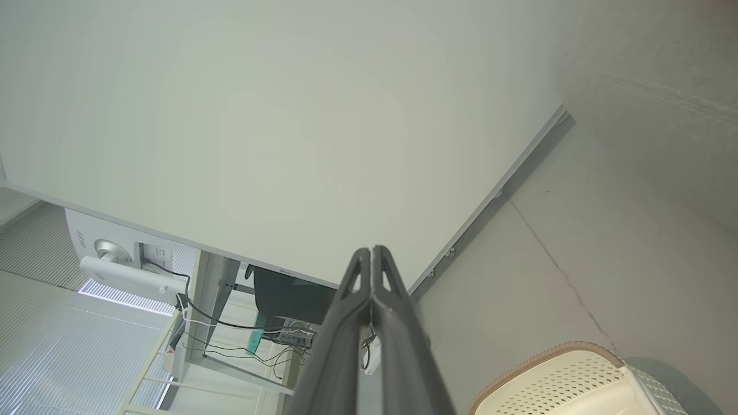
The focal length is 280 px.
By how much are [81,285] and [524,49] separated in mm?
3358

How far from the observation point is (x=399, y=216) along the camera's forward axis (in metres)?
0.804

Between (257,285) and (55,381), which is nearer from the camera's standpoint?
(257,285)

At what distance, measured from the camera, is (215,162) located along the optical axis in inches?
27.00

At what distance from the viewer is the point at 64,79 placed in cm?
55.7

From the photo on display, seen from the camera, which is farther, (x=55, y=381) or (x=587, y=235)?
(x=55, y=381)

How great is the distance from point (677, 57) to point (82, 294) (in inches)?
134.33

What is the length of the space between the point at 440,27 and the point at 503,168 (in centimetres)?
36.0

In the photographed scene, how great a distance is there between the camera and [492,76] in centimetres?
59.6

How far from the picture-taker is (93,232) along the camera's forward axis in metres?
1.054

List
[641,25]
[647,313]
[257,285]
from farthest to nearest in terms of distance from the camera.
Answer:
[257,285] > [647,313] > [641,25]

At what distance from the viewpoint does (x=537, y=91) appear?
2.023ft

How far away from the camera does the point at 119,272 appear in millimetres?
1099

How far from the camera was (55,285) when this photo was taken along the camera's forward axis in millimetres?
2220

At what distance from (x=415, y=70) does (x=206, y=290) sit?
3.436ft

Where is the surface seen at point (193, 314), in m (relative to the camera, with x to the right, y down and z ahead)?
(-0.689, 0.328, 1.102)

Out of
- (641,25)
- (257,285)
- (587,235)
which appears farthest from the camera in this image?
(257,285)

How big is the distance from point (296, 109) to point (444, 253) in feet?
1.950

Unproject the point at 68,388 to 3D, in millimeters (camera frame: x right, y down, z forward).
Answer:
(-2129, 1112, 1889)

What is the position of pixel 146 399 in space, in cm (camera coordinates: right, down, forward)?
(-163.6, 123.5, 202.0)

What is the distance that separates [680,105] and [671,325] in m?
0.387

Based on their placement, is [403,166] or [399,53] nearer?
[399,53]

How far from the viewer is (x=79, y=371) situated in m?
1.973
